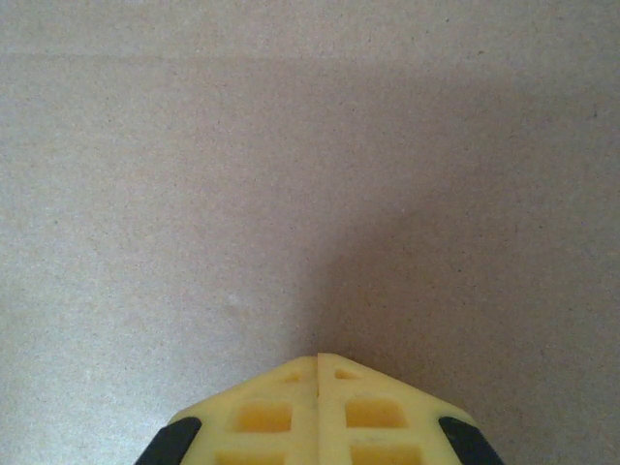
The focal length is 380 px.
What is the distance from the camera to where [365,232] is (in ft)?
0.31

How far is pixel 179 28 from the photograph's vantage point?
0.10m

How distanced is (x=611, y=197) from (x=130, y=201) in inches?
4.67

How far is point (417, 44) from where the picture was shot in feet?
0.30

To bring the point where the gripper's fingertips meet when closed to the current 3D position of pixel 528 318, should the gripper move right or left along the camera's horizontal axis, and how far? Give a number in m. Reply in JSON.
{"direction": "right", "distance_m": 0.047}

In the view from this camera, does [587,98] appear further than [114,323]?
No

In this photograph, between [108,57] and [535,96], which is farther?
[108,57]

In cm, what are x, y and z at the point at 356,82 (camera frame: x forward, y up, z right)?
(9.4, 3.8, 1.1)

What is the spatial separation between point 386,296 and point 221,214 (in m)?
0.05

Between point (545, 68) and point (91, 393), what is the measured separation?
14.5 cm

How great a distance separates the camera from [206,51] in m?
0.10

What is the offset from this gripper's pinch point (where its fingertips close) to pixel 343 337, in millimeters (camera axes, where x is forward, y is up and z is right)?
(1, 10, 6)

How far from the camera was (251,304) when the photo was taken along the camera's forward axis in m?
0.10

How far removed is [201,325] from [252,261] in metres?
0.02

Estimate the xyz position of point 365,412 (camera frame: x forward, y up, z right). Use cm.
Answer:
(7.1, -3.3, 1.0)

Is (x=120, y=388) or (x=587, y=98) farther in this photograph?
(x=120, y=388)

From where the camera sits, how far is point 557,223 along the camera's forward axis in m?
0.08

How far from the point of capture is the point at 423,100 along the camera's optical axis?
9.1 cm

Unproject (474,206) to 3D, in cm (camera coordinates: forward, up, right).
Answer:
(8.8, 0.7, 3.8)

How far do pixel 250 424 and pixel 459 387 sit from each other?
0.05 m

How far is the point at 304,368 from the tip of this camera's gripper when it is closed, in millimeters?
13

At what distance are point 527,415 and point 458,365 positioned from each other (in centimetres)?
1.8

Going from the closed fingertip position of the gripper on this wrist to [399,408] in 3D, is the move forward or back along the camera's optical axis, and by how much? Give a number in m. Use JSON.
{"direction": "back", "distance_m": 0.025}

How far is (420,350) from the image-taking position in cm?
9.0

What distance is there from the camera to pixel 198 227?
10.3 cm
